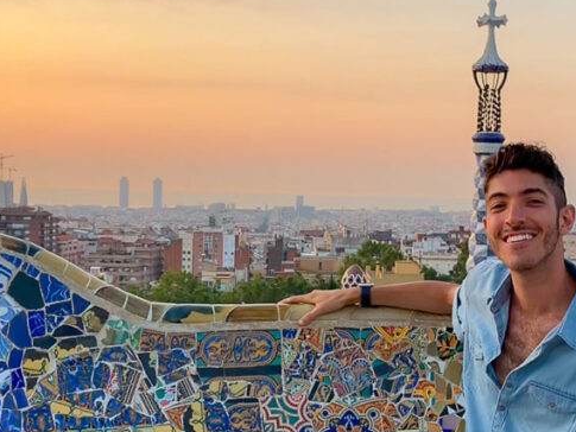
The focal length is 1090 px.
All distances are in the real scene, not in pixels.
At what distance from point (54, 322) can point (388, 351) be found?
1.11 m

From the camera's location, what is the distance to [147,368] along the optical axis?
366 centimetres

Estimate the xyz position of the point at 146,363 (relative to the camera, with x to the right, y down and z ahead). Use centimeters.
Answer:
(-46, 49, 366)

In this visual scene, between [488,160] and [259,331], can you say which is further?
[259,331]

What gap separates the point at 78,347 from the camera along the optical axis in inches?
142

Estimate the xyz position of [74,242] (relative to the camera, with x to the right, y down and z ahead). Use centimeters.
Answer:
(-1469, 187, 7758)

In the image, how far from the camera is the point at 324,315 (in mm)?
3702

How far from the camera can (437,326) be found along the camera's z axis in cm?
374

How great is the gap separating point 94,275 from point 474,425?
4.78 ft

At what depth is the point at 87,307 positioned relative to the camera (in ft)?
11.9

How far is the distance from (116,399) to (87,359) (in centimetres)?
16

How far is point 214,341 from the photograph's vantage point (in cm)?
372

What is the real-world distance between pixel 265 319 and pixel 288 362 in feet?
0.55

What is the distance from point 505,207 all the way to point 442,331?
1119 millimetres

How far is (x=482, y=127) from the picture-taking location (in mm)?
6971

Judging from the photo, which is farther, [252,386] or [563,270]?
[252,386]

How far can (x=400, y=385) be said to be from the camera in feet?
12.3

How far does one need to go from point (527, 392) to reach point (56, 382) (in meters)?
1.59

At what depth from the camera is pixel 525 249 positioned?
2667mm

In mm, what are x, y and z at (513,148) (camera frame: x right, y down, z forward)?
(577, -173, 2747)
